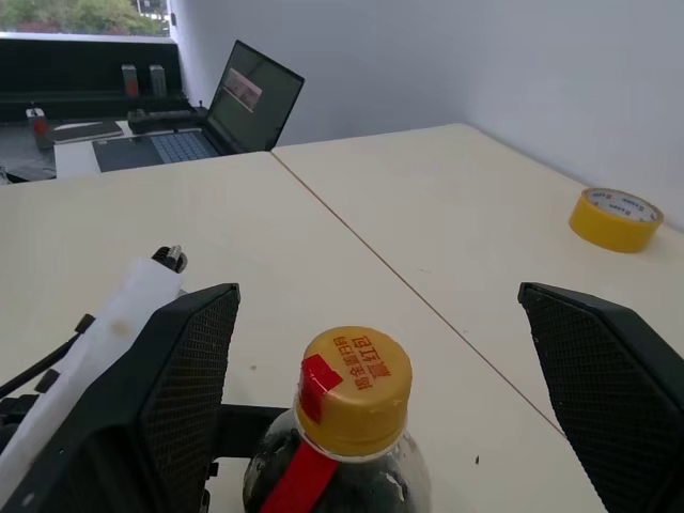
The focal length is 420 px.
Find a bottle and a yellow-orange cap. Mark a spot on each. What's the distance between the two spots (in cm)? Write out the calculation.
Bottle: pixel (340, 453), depth ≈ 11.0 cm
Yellow-orange cap: pixel (355, 384), depth ≈ 10.5 cm
Gap across the image ≈ 2.0 cm
Depth gap = 11.0 - 10.5 = 0.5 cm
Distance = √(gap across the image² + depth gap²) = √(2.0² + 0.5²) = 2.1 cm
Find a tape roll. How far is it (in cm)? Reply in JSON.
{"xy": [618, 221], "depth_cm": 46.2}
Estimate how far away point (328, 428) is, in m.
0.11
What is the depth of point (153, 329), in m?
0.07
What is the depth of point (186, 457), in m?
0.07
